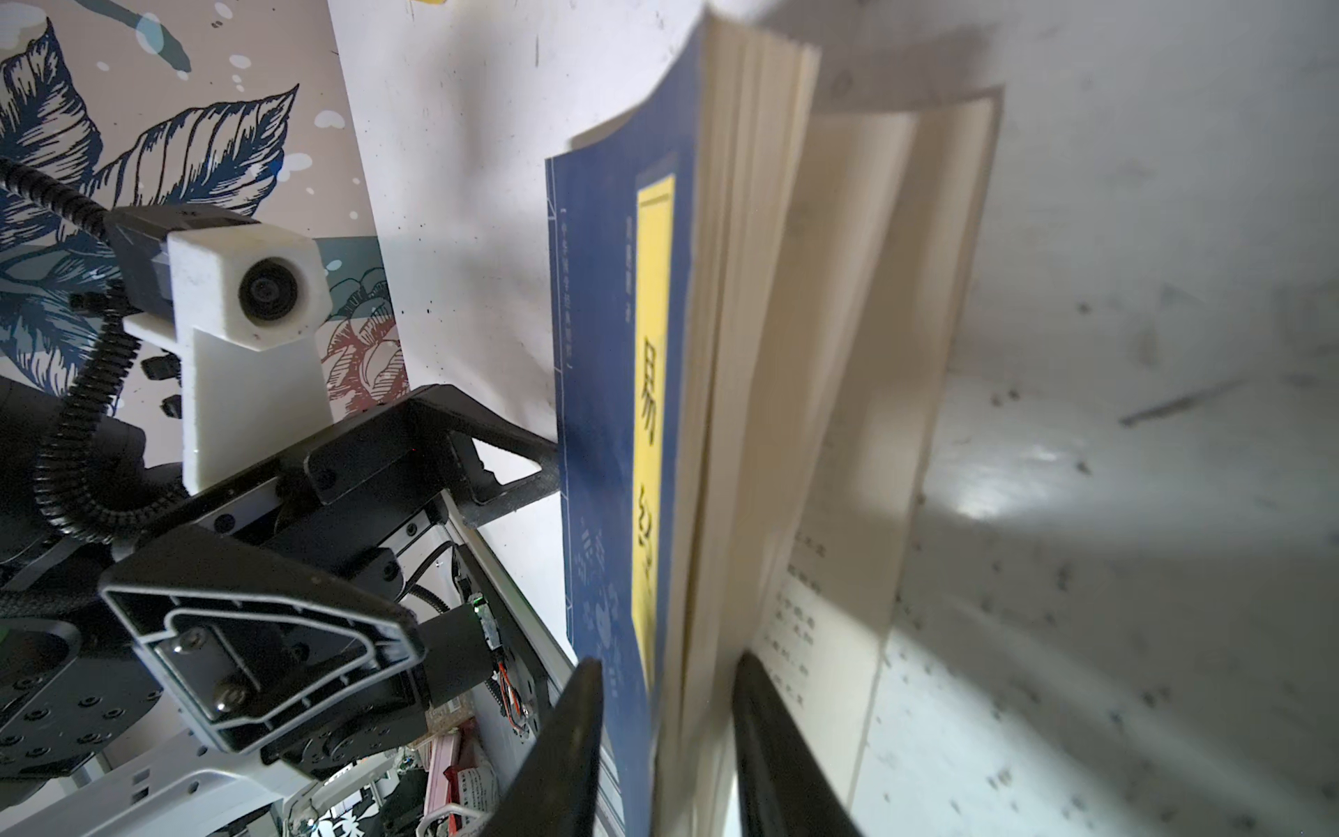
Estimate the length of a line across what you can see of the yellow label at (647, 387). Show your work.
Real size: about 8.6 cm
Edges: (638, 640), (656, 182)
Size in pixels = sqrt((656 - 638)^2 + (640 - 182)^2) = 458 px
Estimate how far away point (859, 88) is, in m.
0.077
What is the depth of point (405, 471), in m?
0.213
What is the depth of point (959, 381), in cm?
7.7
